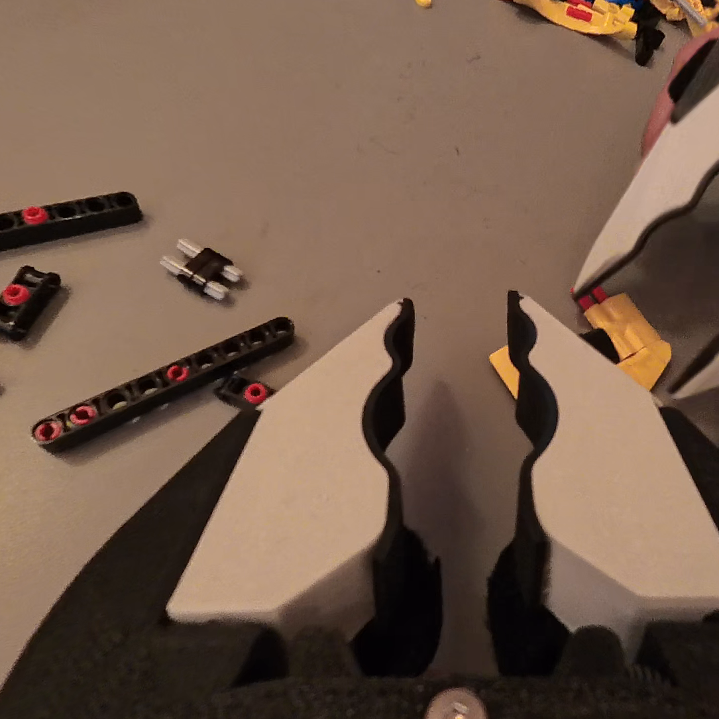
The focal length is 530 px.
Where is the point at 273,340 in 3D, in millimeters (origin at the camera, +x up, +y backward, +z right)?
(6, -173, -24)

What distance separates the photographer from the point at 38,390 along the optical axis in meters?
0.170

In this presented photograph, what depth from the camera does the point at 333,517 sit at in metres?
0.077

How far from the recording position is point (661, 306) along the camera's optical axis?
206mm

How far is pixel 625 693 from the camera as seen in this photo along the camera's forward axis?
0.048 metres

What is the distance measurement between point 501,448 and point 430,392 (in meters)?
0.030

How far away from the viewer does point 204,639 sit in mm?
65

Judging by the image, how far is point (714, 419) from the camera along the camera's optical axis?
18.3 cm

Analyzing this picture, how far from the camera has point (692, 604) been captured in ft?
0.188

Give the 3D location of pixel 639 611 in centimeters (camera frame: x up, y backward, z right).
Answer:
(-3.0, -5.8, 3.3)

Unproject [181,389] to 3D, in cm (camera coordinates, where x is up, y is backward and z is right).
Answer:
(-0.9, -16.7, -4.8)

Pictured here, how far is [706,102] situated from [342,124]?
144 millimetres

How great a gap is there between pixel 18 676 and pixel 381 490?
0.044 metres

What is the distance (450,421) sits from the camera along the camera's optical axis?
17.5cm

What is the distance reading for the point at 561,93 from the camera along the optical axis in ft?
0.869

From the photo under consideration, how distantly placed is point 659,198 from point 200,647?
17.1 centimetres
